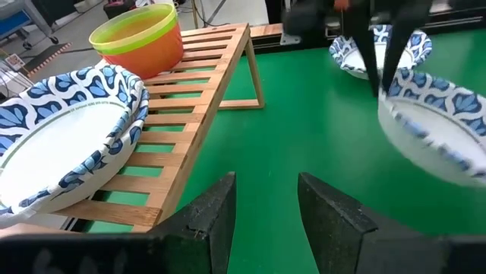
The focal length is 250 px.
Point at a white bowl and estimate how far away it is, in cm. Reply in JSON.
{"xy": [71, 121], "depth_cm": 27.3}
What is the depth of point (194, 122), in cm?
24.9
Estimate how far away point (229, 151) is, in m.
0.44
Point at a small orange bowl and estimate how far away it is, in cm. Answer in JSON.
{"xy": [135, 41], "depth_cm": 29.3}
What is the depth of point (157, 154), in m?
0.23
